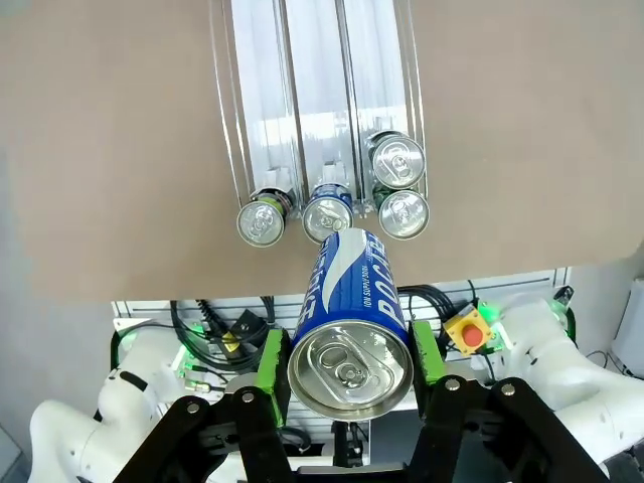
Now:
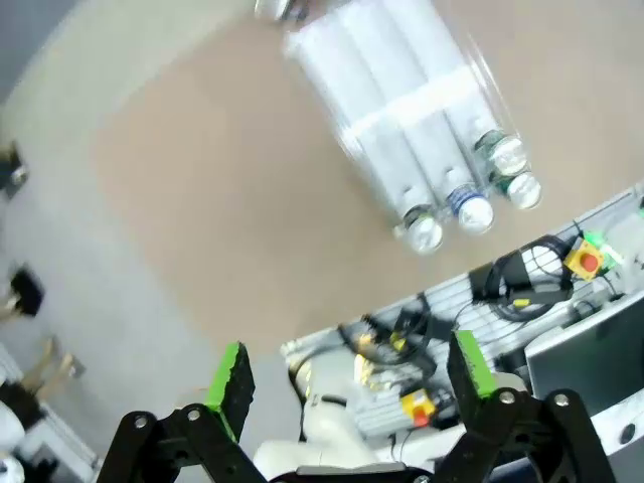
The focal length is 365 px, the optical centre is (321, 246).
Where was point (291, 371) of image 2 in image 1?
[116, 335]
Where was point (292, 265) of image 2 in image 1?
[128, 214]
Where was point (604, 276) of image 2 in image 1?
[486, 356]
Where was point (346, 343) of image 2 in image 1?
[176, 327]
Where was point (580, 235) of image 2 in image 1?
[473, 303]
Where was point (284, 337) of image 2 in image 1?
[105, 295]
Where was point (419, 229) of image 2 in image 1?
[255, 213]
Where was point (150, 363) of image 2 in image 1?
[18, 282]
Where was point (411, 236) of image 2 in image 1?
[243, 219]
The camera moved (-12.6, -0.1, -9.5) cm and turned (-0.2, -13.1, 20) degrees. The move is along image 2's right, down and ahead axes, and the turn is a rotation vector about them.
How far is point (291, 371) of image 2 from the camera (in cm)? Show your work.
Same point in image 1: (116, 335)
Lens distortion: too large to triangulate
Depth by eye ≈ 94.6 cm
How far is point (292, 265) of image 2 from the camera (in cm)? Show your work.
Same point in image 1: (128, 214)
Lens distortion: too large to triangulate
Depth by eye ≈ 67.3 cm
